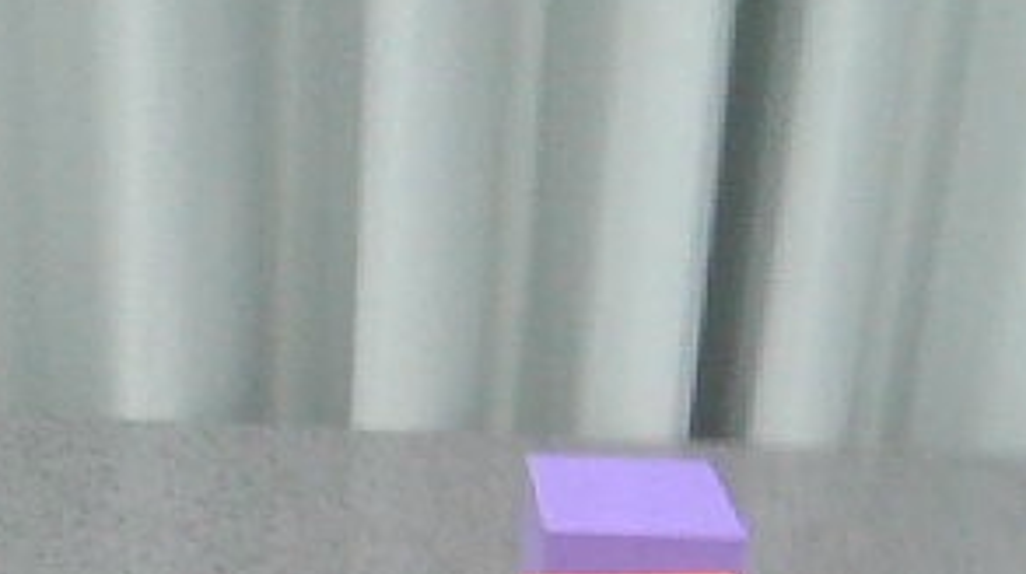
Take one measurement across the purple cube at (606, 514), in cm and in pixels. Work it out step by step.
True size ≈ 6.3 cm
Edges: (527, 514), (737, 514)
Apparent size = 737 − 527 = 210 px
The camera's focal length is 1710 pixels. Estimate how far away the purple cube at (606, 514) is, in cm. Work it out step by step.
Distance = focal length × true size / apparent size = 1710 × 6.3 / 210 = 51.3 cm
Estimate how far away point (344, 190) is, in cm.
70.4
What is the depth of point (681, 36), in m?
0.68
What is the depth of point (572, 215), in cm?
72.2
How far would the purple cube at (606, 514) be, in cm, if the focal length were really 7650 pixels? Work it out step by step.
Distance = focal length × true size / apparent size = 7650 × 6.3 / 210 = 229.5 cm
